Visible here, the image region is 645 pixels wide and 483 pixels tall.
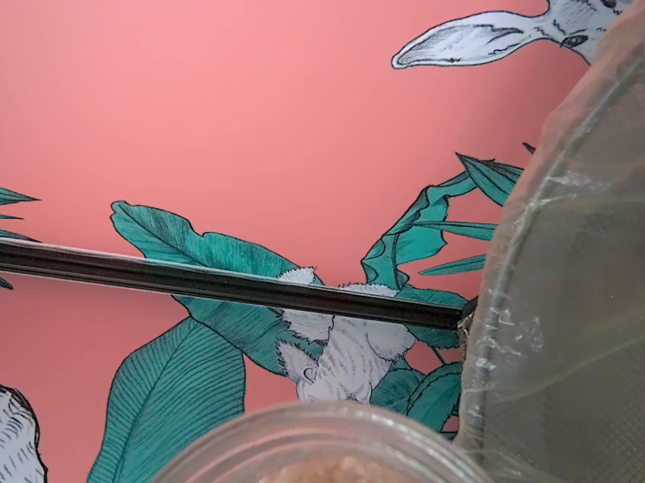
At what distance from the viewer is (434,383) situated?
0.794 metres

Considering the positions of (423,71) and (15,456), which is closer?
(423,71)

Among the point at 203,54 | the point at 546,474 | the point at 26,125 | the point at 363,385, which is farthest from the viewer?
the point at 363,385

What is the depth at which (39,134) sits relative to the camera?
504mm

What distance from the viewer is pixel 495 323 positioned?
210mm

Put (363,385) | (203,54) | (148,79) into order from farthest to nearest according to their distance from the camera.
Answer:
(363,385)
(148,79)
(203,54)

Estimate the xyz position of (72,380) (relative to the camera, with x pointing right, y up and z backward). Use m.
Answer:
(-0.345, -0.179, -0.663)

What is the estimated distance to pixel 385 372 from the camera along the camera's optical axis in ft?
2.560

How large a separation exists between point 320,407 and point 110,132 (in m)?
0.478

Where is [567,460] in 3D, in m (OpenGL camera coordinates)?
(0.104, -0.087, -0.205)

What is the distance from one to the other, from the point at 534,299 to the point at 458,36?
23.8 cm

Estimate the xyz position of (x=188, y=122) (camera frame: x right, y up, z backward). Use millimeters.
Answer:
(-134, 110, -478)

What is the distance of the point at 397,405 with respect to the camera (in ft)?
2.503

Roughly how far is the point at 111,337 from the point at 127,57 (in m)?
0.422

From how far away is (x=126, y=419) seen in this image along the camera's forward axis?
66.0cm

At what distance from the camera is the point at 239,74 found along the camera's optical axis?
42.0 cm

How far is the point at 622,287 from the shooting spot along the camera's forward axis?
0.199 m

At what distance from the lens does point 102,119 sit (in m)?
0.480

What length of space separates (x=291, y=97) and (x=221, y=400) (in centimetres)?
44.4

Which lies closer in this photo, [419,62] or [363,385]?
[419,62]

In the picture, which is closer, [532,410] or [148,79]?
[532,410]

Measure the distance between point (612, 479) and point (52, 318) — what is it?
70.4 cm

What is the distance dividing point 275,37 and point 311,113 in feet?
0.271
